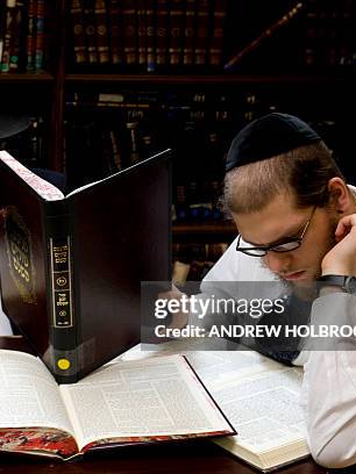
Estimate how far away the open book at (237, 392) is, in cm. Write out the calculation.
Edges: (172, 341), (305, 458)
True span ≈ 28.3 cm
Apparent span = √((305 − 172)² + (458 − 341)²) = 177 px
Focal length ≈ 730 px
Depth = focal length × true span ÷ apparent span = 730 × 28.3 ÷ 177 = 116.7 cm
